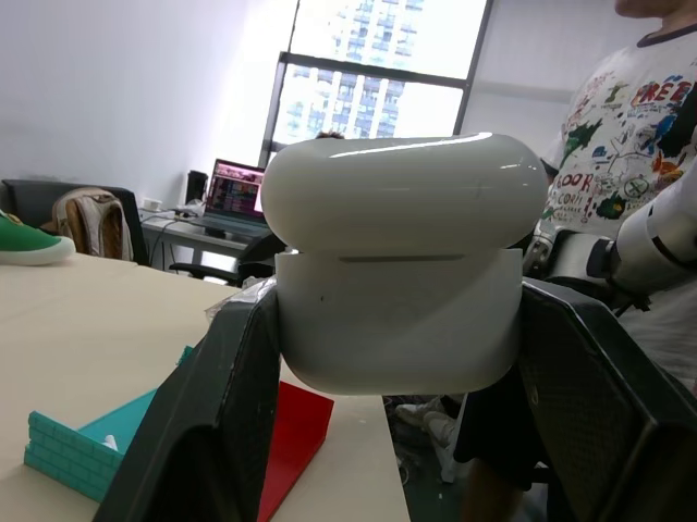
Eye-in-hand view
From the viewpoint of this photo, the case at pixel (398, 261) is 8.7cm away.
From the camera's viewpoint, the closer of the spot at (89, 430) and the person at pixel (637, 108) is the spot at (89, 430).
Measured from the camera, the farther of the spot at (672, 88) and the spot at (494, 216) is the spot at (672, 88).
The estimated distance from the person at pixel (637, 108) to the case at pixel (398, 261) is 85.3cm.
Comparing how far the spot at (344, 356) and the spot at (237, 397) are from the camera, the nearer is the spot at (237, 397).
